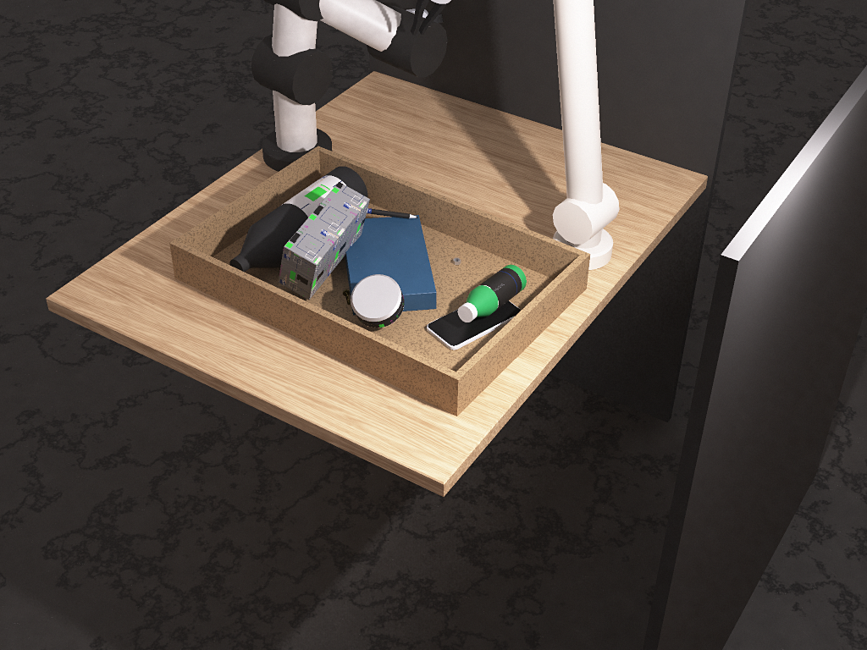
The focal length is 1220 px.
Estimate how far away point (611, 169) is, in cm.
244.0
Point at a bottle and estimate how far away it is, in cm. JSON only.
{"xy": [493, 293], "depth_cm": 202.1}
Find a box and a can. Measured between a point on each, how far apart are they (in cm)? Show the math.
Box: pixel (394, 259), depth: about 212.8 cm
Can: pixel (378, 300), depth: about 199.8 cm
Offset in the image plane: about 7.8 cm
Depth offset = 212.8 - 199.8 = 13.0 cm
Distance = sqrt(offset in the image plane^2 + depth offset^2) = sqrt(7.8^2 + 13.0^2) = 15.2 cm
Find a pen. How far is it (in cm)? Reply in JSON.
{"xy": [390, 213], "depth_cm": 221.9}
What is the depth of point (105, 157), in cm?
371.7
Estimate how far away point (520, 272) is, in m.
2.08
